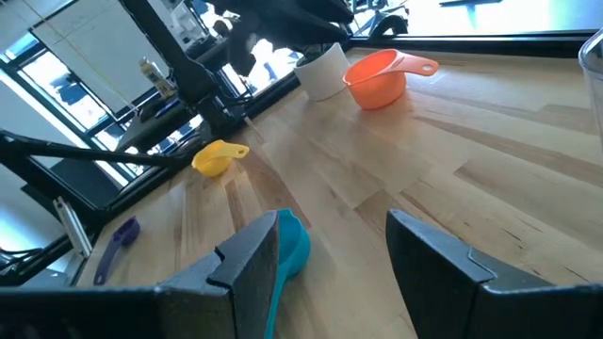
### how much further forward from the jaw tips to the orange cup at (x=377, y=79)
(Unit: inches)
13.0

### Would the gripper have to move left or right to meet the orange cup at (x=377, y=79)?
right

